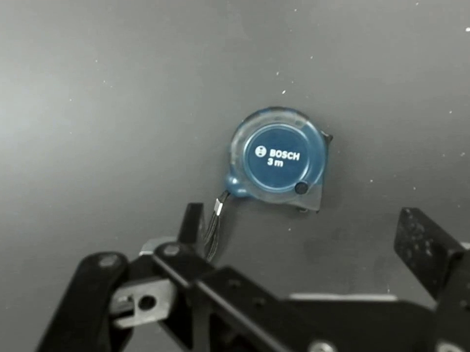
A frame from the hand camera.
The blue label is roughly 38 millimetres across.
